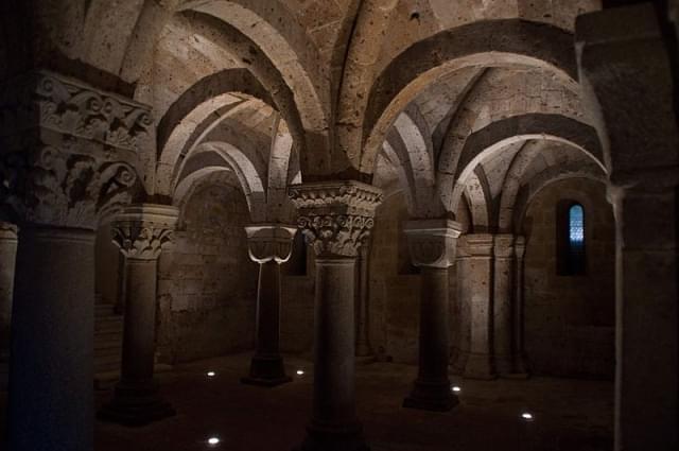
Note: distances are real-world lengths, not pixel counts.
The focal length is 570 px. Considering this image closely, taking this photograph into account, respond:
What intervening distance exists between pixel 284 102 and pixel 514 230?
642 cm

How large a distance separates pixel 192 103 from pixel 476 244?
240 inches

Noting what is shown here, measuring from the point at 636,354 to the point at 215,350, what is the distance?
11.2m

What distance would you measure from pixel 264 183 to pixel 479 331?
191 inches

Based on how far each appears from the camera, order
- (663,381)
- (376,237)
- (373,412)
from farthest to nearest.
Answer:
1. (376,237)
2. (373,412)
3. (663,381)

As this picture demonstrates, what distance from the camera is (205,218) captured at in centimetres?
1280

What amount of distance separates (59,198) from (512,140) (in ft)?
21.5

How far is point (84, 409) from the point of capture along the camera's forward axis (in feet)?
9.48

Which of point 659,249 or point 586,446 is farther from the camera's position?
point 586,446

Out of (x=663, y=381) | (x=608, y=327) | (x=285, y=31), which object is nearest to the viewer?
(x=663, y=381)

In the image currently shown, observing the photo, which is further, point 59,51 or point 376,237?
point 376,237

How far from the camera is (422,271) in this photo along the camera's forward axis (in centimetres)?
812

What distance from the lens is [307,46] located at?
516cm

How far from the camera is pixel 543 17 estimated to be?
4.56 meters

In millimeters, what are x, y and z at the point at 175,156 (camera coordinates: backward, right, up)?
(-7203, -2089, 879)

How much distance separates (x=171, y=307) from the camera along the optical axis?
11.7 m

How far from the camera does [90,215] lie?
9.95 feet

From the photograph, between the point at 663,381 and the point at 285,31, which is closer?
the point at 663,381

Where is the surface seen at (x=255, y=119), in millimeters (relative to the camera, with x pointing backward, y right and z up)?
(-8977, -1339, 1685)

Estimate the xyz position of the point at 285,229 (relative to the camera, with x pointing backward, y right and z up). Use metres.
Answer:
(-9.54, -0.90, -0.07)

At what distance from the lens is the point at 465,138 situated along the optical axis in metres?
7.60

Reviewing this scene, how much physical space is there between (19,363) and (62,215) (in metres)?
0.76

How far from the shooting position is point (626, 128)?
2.56m
